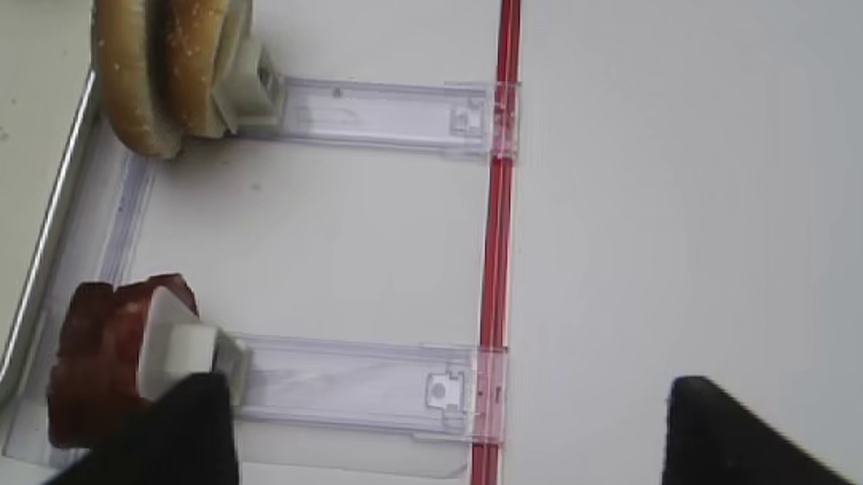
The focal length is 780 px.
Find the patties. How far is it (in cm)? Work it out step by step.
Location: (104, 346)
Opposite edges: (61, 448), (146, 281)
Size in the image = sqrt((146 - 61)**2 + (448 - 281)**2) = 187 px
Physical size ~ 6.2 cm
Depth = focal length * physical size / size in the image = 780 * 6.2 / 187 = 25.9 cm
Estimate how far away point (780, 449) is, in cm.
9.4
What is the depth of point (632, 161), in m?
0.356
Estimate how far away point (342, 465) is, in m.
0.304
